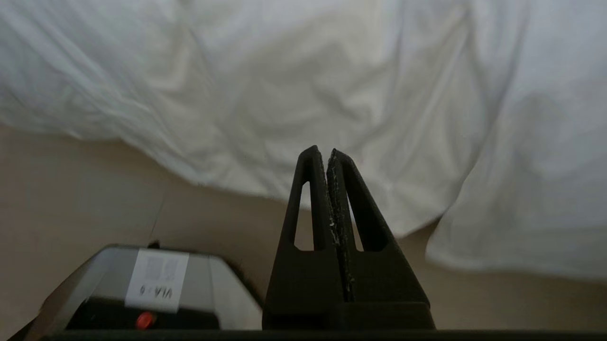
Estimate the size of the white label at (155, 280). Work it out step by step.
True span ≈ 9.8 cm
Edges: (150, 308), (162, 251)
Span in the image = √((162 − 150)² + (308 − 251)²) = 58 px
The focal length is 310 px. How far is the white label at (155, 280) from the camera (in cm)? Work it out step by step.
Depth = focal length × true span / span in the image = 310 × 9.8 / 58 = 52.4 cm
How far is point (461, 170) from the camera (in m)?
0.418
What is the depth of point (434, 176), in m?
0.439
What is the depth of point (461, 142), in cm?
38.7
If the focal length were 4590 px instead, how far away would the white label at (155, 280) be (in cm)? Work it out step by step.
Depth = focal length × true span / span in the image = 4590 × 9.8 / 58 = 775.6 cm
